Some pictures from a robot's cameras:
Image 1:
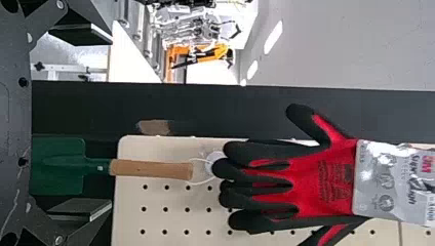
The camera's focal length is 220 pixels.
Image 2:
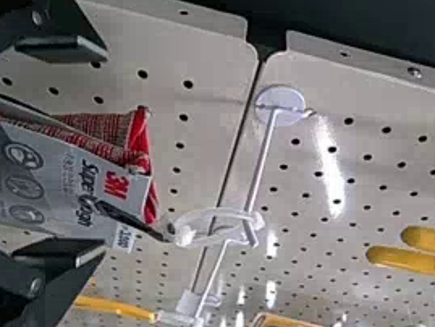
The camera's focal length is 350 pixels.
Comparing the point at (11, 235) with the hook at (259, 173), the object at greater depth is the point at (11, 235).
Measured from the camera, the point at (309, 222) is 0.33 metres away.
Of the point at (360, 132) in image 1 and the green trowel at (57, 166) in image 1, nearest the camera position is the green trowel at (57, 166) in image 1.
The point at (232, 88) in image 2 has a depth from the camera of 0.23 metres.
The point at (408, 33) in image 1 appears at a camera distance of 2.63 metres.
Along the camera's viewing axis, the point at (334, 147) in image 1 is 0.22 metres out.
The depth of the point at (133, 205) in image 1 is 0.32 metres.
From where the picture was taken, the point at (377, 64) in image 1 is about 2.59 metres away.
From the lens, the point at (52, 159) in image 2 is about 0.15 metres away.
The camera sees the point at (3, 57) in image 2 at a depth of 0.23 metres.
